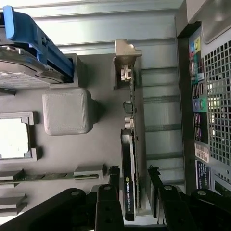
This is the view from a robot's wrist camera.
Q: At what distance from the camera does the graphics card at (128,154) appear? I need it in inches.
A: The graphics card at (128,154) has a depth from the camera of 7.2 inches.
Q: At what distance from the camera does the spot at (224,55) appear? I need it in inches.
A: The spot at (224,55) has a depth from the camera of 6.5 inches.
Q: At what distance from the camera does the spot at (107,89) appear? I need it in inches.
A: The spot at (107,89) has a depth from the camera of 10.1 inches.
